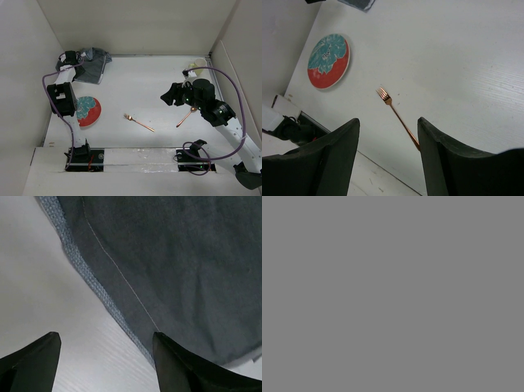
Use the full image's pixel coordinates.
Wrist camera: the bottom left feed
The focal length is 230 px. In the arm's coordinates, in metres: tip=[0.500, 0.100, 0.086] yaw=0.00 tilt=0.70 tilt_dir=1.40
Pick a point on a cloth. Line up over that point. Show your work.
Cloth: at (194, 261)
Going straight down, the gripper lands at: (97, 315)
Offset right in the picture ≈ 0.085 m
Offset up in the picture ≈ 0.048 m
Picture right, in the arm's axes = (cos(yaw), sin(yaw)) = (cos(0.00), sin(0.00)) = (1.000, 0.000)
Picture up, in the arm's axes = (-sin(yaw), cos(yaw)) = (0.000, 1.000)
Move = offset right × picture right + offset up × picture up = 0.085 × (1.000, 0.000) + 0.048 × (0.000, 1.000) = (0.085, 0.048) m
New position = tip + move = (0.500, 0.100) + (0.085, 0.048) = (0.585, 0.148) m
Length of the move = √(0.085² + 0.048²) = 0.098 m
Lined up already (within 0.02 m)? 0.098 ≥ 0.02, so no
